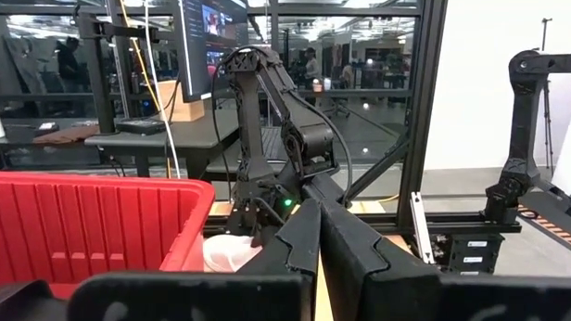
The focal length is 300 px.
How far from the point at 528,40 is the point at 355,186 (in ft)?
11.76

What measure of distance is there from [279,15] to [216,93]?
2772 millimetres

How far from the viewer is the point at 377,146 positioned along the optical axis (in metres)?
3.86

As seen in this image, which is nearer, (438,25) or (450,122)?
(438,25)

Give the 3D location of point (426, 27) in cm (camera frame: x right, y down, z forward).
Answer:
(28.1, -26.4, 59.0)

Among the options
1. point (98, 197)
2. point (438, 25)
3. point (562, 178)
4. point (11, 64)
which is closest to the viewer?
point (98, 197)

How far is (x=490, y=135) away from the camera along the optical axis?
3.38 meters

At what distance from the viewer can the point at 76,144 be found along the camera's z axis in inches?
67.30

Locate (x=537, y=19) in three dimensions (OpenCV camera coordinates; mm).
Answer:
(2548, -1431, 2982)

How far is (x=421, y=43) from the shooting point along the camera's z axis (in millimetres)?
601

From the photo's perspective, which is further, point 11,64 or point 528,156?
point 11,64

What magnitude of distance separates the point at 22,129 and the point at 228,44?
67.95 inches

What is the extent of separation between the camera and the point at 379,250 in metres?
0.07

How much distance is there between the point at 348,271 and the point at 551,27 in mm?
4199

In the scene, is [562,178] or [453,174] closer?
[562,178]

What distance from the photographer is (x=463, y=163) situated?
3506 mm

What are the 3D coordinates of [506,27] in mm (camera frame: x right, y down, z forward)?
(2267, -1364, 3021)

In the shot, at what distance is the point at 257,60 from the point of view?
569 millimetres

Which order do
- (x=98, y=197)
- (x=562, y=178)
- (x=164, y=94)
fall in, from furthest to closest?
1. (x=562, y=178)
2. (x=164, y=94)
3. (x=98, y=197)

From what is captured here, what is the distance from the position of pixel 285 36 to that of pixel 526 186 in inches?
126.71

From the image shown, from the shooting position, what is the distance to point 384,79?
3.63 metres

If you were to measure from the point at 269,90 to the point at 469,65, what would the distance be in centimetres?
339.7

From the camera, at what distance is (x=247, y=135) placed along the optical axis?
0.66 m
